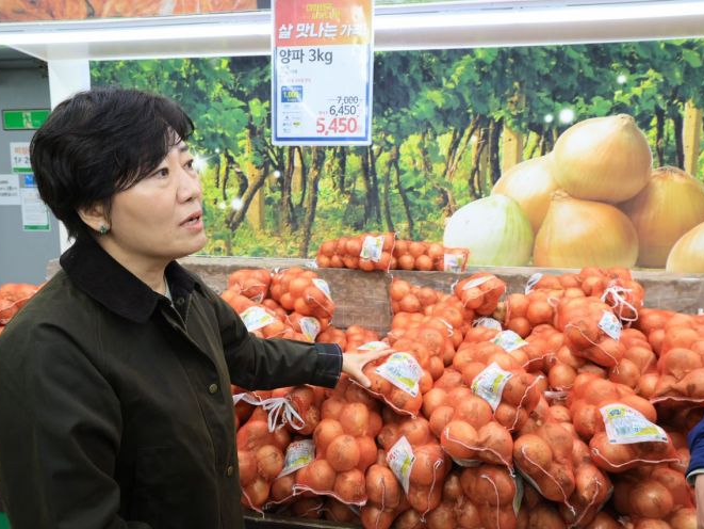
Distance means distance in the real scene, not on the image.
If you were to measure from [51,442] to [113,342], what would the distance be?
220mm

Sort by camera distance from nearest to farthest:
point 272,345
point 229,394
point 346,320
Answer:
point 229,394 < point 272,345 < point 346,320

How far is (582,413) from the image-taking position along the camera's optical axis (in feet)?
5.02

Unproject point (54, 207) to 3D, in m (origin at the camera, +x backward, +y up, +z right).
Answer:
(-1.07, 0.13, -0.66)

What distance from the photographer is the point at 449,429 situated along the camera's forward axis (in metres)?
1.35

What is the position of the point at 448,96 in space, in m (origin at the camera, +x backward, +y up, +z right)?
(-3.49, 1.20, 0.69)

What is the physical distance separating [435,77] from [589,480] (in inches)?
113

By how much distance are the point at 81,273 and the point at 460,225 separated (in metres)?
2.91

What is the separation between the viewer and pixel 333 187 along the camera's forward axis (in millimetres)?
3737

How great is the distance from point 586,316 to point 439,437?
2.46 feet

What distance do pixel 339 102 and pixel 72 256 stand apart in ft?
7.52

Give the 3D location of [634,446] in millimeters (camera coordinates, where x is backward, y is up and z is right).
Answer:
(-1336, -494, 767)

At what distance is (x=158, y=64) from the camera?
3807mm

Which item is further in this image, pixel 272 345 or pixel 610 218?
pixel 610 218

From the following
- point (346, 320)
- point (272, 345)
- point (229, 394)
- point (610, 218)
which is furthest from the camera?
point (610, 218)

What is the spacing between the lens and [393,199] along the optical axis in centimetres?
368

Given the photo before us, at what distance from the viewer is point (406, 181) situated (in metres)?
3.64

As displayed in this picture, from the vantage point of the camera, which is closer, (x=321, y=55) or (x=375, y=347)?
(x=375, y=347)

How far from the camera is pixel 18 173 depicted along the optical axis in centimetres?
511

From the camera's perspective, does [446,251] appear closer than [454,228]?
Yes

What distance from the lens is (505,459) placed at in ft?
4.31

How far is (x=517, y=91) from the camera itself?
134 inches

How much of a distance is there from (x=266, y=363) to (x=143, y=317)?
557mm
